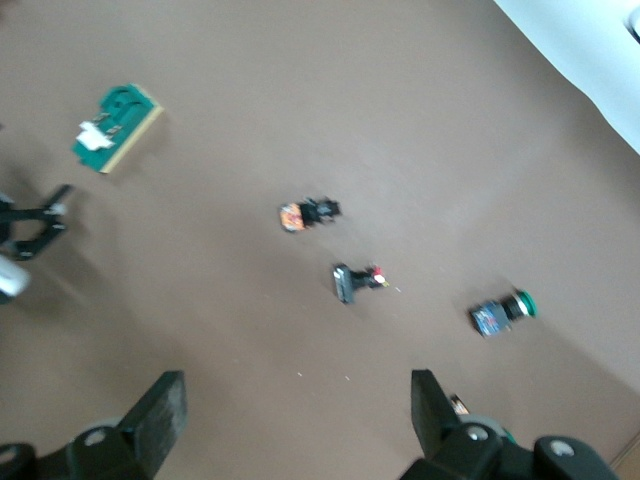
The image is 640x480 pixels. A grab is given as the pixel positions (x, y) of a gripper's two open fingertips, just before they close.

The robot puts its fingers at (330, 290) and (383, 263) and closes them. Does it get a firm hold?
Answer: Yes

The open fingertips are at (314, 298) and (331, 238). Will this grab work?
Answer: No

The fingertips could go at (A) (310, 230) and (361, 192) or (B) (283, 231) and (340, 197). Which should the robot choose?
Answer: B

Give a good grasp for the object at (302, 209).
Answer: [[306, 192], [317, 232]]

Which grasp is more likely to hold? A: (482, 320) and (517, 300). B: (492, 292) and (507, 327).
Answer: B

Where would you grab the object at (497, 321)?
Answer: [[487, 291], [506, 330]]

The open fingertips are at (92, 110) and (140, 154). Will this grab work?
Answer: Yes

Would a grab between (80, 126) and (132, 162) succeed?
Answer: Yes

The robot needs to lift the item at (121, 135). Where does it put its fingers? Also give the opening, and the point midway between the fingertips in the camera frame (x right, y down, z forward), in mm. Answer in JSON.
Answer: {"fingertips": [[99, 112], [136, 145]], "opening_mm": 67, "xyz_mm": [-276, -152, 517]}

